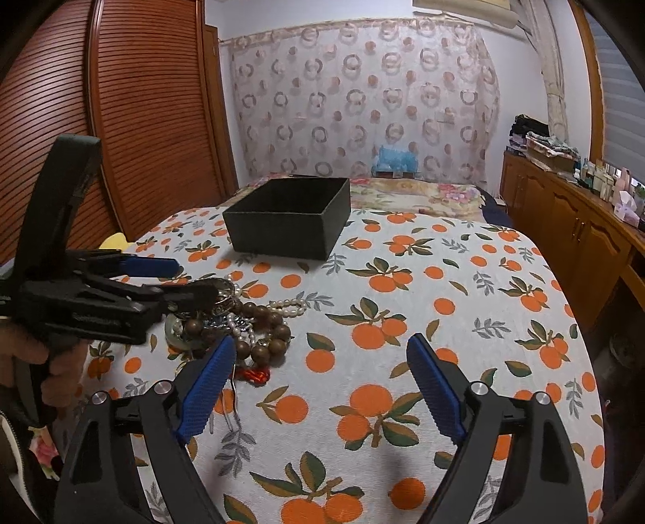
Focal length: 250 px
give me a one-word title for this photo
jewelry
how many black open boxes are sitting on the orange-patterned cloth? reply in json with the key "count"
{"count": 1}
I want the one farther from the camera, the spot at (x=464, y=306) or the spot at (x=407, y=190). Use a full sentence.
Out of the spot at (x=464, y=306) and the spot at (x=407, y=190), the one further from the camera is the spot at (x=407, y=190).
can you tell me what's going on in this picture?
a gripper with blue pads is holding a bunch of beaded jewelry over a cloth printed with oranges, with an empty black box further back and a curtained window behind it.
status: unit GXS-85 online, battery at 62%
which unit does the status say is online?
GXS-85
